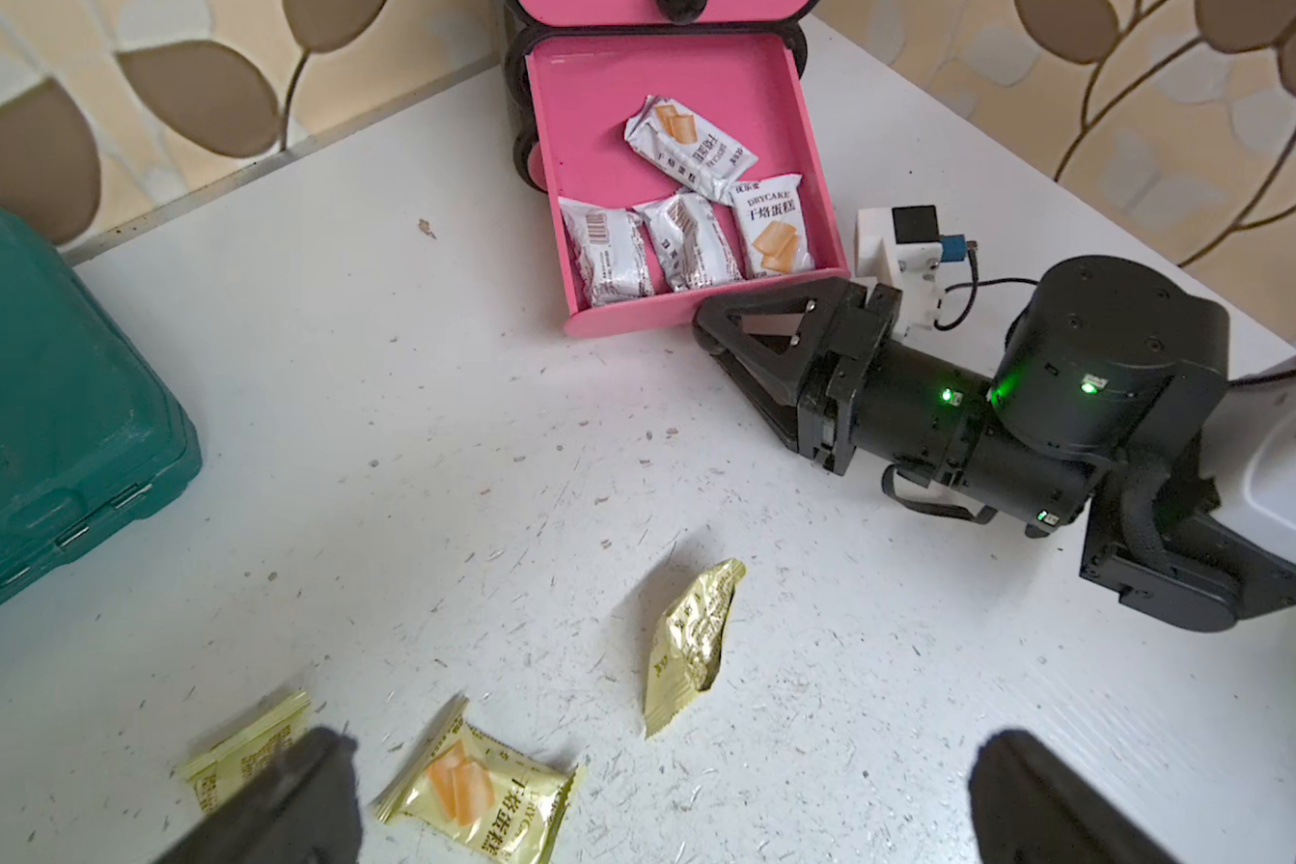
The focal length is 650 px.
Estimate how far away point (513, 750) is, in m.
0.30
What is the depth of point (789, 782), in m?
0.31
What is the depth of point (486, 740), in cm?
30.3
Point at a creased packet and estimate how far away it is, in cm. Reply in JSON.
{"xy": [477, 790], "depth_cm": 28.0}
